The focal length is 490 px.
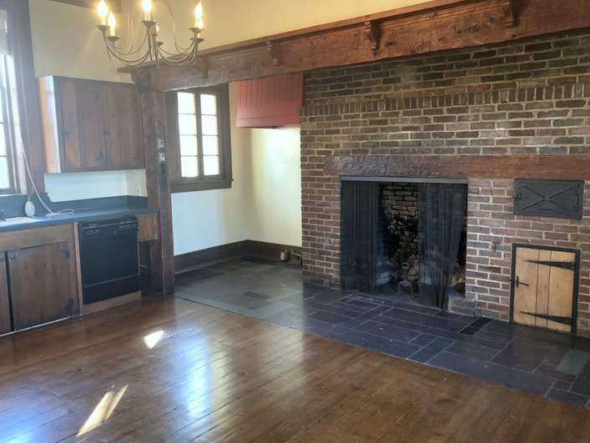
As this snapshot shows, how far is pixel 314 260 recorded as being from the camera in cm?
547

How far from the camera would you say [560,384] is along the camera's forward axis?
121 inches

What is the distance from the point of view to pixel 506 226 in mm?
4086

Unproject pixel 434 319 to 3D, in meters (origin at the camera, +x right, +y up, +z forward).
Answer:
(1.21, -0.86, 4.27)

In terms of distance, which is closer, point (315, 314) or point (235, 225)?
point (315, 314)

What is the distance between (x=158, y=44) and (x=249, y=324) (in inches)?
94.6

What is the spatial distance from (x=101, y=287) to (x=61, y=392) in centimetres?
174

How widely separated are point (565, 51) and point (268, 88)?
2.93 m

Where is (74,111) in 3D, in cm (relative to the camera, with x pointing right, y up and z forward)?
(-211, 105, 473)

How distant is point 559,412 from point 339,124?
3.28 meters

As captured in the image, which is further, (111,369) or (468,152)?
(468,152)

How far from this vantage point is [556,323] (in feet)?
12.9

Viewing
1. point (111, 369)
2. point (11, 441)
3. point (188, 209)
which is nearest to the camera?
point (11, 441)

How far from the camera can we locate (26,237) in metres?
4.22

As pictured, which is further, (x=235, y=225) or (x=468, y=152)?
(x=235, y=225)

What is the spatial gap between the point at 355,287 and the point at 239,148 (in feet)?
8.79

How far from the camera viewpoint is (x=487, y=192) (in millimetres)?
4135

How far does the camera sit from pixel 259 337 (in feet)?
13.0

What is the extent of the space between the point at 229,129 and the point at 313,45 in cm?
306

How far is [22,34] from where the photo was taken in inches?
182

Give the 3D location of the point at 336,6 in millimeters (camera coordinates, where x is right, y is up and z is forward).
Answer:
(308, 1588, 3626)

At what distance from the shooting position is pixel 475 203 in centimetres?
421

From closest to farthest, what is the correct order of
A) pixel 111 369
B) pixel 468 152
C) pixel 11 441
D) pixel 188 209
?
1. pixel 11 441
2. pixel 111 369
3. pixel 468 152
4. pixel 188 209
